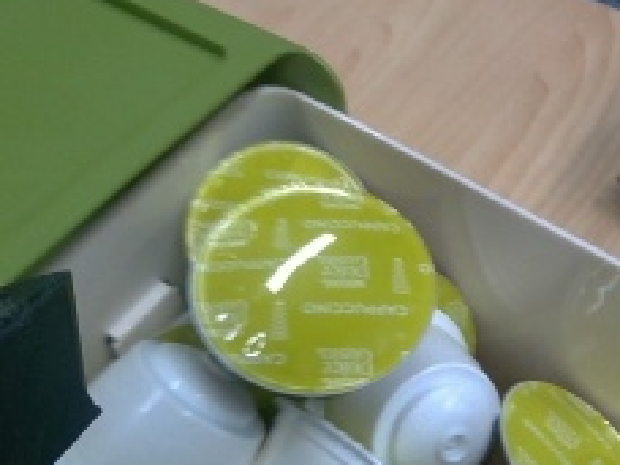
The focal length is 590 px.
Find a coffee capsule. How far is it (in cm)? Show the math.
Location: (311, 289)
Edges: (188, 292), (433, 292)
Apparent span = 433 − 188 = 245 px
Physical span ≈ 5.3 cm
Distance = focal length × physical span ÷ apparent span = 590 × 5.3 ÷ 245 = 12.8 cm
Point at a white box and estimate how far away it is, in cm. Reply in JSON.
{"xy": [539, 289], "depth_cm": 15.7}
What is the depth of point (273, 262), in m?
0.130
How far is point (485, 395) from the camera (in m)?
0.148
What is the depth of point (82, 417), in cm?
8.4
